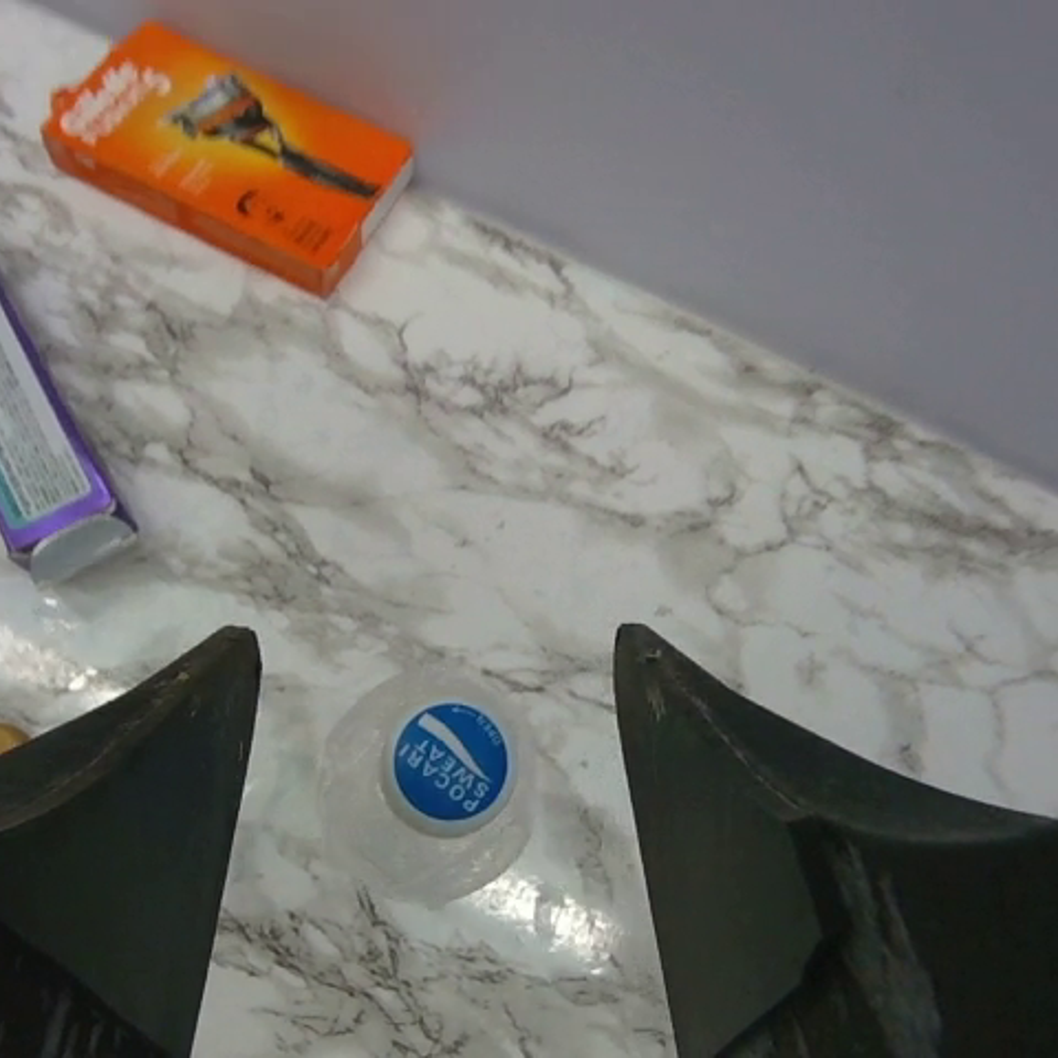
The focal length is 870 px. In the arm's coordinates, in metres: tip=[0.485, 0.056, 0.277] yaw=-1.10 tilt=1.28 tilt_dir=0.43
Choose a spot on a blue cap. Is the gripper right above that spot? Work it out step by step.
Blue cap: at (450, 770)
Going straight down, the gripper lands at: (418, 696)
Gap right in the picture: about 0.007 m
Gap up in the picture: about -0.015 m
Picture right, in the arm's axes = (cos(yaw), sin(yaw)) = (cos(-1.10), sin(-1.10)) = (0.454, -0.891)
Picture up, in the arm's axes = (-sin(yaw), cos(yaw)) = (0.891, 0.454)
Move = gap right * picture right + gap up * picture up = 0.007 * (0.454, -0.891) + (-0.015) * (0.891, 0.454) = (-0.010, -0.013) m
Goal = tip + move = (0.485, 0.056) + (-0.010, -0.013) = (0.475, 0.043) m
Length of the move = sqrt((-0.010)^2 + (-0.013)^2) = 0.016 m
Lined up (within 0.02 m)? 0.016 < 0.02, so yes
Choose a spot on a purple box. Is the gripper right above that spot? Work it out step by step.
Purple box: at (62, 519)
Going straight down, the gripper lands at: (418, 696)
Gap right in the picture: about -0.142 m
Gap up in the picture: about 0.113 m
Picture right, in the arm's axes = (cos(yaw), sin(yaw)) = (cos(-1.10), sin(-1.10)) = (0.454, -0.891)
Picture up, in the arm's axes = (-sin(yaw), cos(yaw)) = (0.891, 0.454)
Move = gap right * picture right + gap up * picture up = -0.142 * (0.454, -0.891) + 0.113 * (0.891, 0.454) = (0.036, 0.178) m
Goal = tip + move = (0.485, 0.056) + (0.036, 0.178) = (0.521, 0.234) m
Length of the move = sqrt(0.036^2 + 0.178^2) = 0.182 m
Lined up (within 0.02 m)? 0.182 >= 0.02, so no
